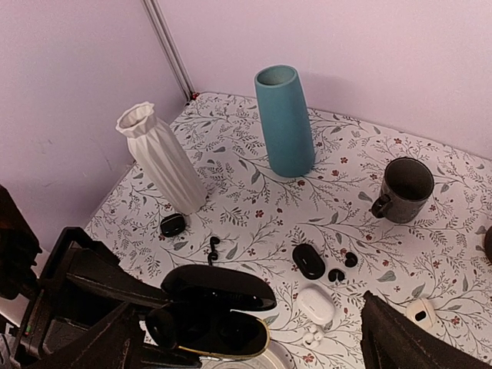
Calling sorted(objects, key=lambda o: o.y) on pixel coordinates with y pointing down, which is first, the white vase or the white earbud seen at (x=311, y=337)?
=> The white vase.
Which half of the photo, right or left, would you crop off to get rid of the black mug?
=> Right.
In the camera image, is it false that the white earbud seen at (x=311, y=337) isn't on the white vase's left?
=> No.
To crop the white earbud seen at (x=311, y=337) out of the photo while keeping the black mug, which edge should you trim from: top or bottom?
=> Bottom.
To shove the black mug toward the middle of the image, which side of it do you press on, left or right?
=> Right.
Mirror this picture across its horizontal midline: is the white vase now right or left of centre?
=> Left.
